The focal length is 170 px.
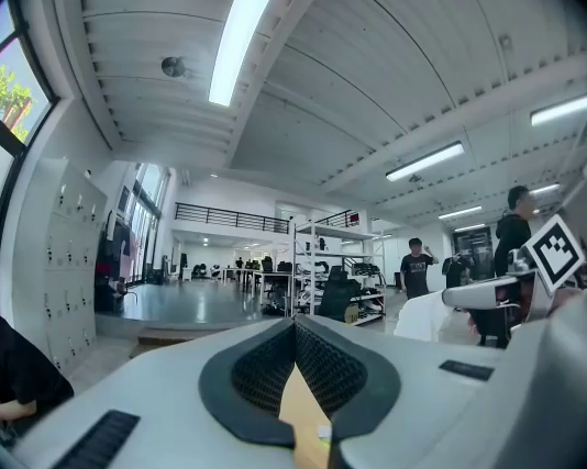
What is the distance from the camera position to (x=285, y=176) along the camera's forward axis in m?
2.902

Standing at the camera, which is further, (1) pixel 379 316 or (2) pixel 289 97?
(1) pixel 379 316

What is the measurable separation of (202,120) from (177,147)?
27.96 inches

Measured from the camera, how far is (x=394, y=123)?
1620 mm

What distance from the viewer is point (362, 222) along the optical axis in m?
3.932

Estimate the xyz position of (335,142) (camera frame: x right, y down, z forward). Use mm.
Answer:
(578, -1263, 2075)

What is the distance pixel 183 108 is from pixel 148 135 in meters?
0.813

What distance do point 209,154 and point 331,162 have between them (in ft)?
6.165

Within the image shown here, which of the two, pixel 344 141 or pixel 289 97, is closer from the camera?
pixel 289 97

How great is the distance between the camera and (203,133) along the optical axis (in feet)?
6.022

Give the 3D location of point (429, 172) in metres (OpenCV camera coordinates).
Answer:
(2.502, -1.150, 2.484)

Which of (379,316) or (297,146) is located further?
(379,316)

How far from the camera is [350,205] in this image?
3.712m

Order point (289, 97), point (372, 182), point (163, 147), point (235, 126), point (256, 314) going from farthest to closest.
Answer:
point (372, 182) > point (256, 314) > point (163, 147) > point (235, 126) > point (289, 97)

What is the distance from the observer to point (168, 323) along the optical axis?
1698 mm

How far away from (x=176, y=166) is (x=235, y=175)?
3.048 ft

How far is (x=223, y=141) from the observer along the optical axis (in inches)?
79.51

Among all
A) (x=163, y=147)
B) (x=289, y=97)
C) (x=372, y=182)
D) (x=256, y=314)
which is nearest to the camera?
(x=289, y=97)

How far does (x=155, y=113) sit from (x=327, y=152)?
2.322 metres

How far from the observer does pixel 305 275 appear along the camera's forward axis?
256.9 cm

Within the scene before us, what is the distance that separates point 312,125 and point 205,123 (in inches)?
51.86

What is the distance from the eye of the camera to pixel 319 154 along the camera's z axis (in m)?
2.345

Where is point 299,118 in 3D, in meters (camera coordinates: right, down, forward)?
(0.073, -1.346, 1.696)
